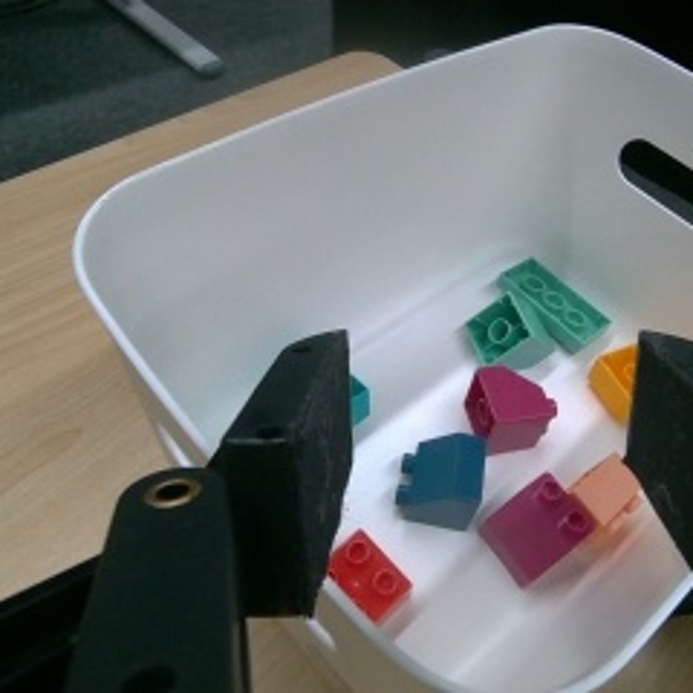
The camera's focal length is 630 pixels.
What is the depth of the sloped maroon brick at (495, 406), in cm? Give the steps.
Physical size ≈ 4.1 cm
Edge pixels: (468, 390), (542, 435)
Apparent size = √((542 − 468)² + (435 − 390)²) = 87 px
Distance from the camera = focal length × physical size ÷ apparent size = 630 × 4.1 ÷ 87 = 29.7 cm
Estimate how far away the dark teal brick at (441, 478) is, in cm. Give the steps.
Physical size ≈ 3.9 cm
Edge pixels: (434, 524), (449, 435)
Apparent size = √((449 − 434)² + (524 − 435)²) = 90 px
Distance from the camera = focal length × physical size ÷ apparent size = 630 × 3.9 ÷ 90 = 27.3 cm
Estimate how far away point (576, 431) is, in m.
0.324
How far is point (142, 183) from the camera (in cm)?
18.1
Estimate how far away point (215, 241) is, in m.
0.218
